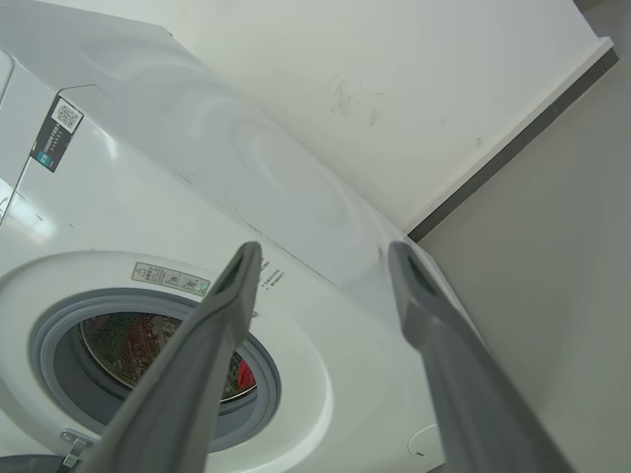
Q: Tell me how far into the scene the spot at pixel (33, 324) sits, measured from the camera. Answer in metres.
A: Estimated at 0.407 metres.
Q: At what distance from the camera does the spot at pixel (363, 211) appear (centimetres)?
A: 74.4 centimetres or so.
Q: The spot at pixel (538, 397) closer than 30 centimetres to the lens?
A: no
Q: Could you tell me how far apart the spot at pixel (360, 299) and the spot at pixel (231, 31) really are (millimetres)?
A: roughly 745 millimetres
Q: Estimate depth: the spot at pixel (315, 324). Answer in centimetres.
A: The camera is 38.0 centimetres from the spot at pixel (315, 324).
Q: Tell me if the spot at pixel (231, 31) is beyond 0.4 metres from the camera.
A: yes
